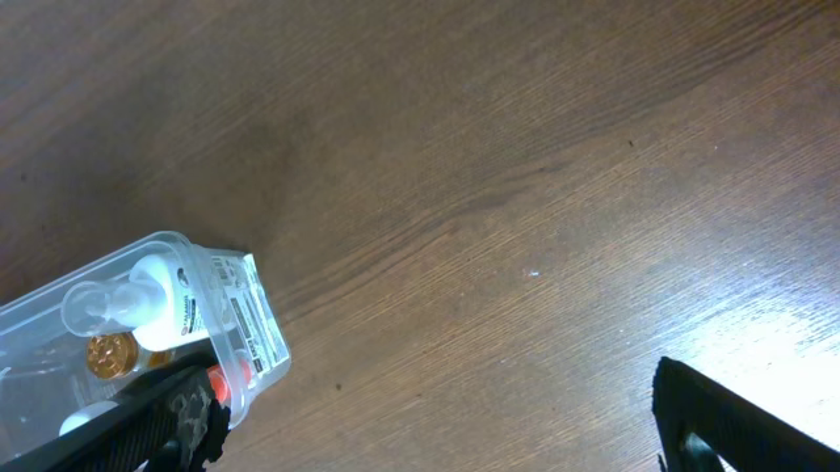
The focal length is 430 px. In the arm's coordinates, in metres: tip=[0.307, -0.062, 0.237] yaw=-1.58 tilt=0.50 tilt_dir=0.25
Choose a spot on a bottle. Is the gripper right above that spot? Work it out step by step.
Bottle: at (145, 306)
Where the gripper would land: (460, 296)
Gap right in the image ≈ -0.185 m
Gap up in the image ≈ -0.002 m
Image right, in the arm's axes = (cos(yaw), sin(yaw)) = (cos(-1.58), sin(-1.58)) = (-0.009, -1.000)
Image up, in the arm's axes = (-sin(yaw), cos(yaw)) = (1.000, -0.009)
Move = gap right × image right + gap up × image up = -0.185 × (-0.009, -1.000) + (-0.002) × (1.000, -0.009) = (0.000, 0.185) m
Goal = tip + move = (0.307, -0.062) + (0.000, 0.185) = (0.307, 0.123) m
Distance to move = √(0.000² + 0.185²) = 0.185 m
Lined up (within 0.02 m)? 0.185 ≥ 0.02, so no
